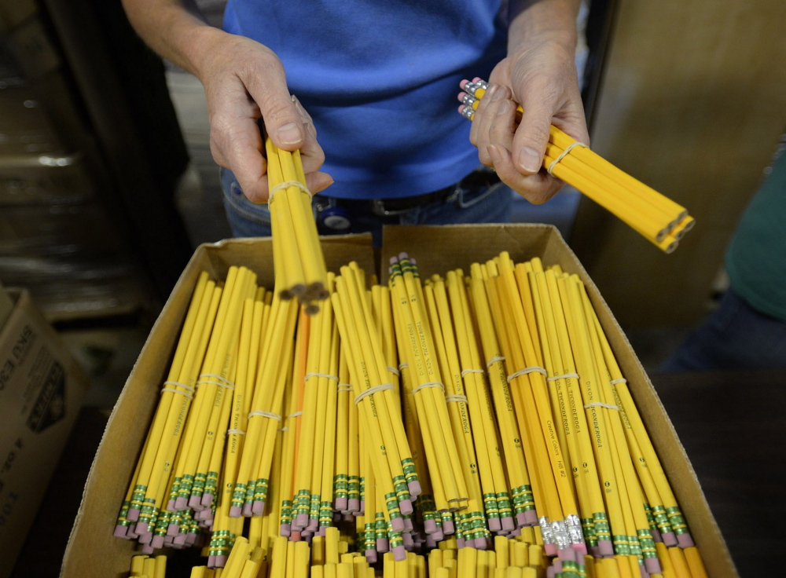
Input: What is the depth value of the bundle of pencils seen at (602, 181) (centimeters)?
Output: 38.2 centimeters
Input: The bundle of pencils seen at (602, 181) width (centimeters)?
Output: 2.6 centimeters
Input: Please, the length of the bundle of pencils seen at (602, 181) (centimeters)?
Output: 17.8 centimeters
